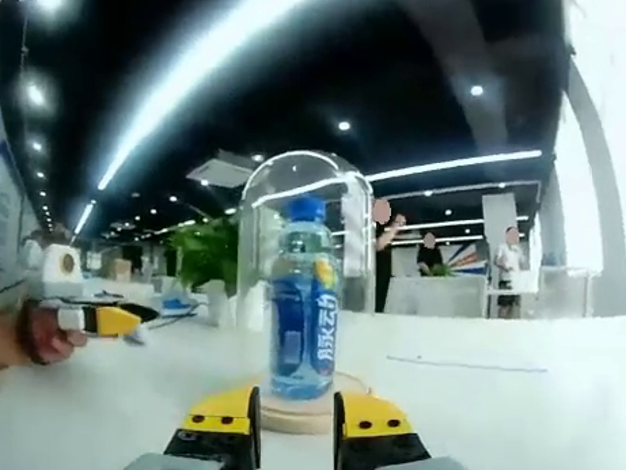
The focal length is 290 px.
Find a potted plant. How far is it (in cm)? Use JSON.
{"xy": [207, 246], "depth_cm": 63.3}
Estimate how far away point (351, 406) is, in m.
0.09
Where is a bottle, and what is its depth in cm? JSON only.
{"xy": [306, 284], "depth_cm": 27.4}
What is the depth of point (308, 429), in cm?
21.7
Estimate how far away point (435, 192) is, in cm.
455.4
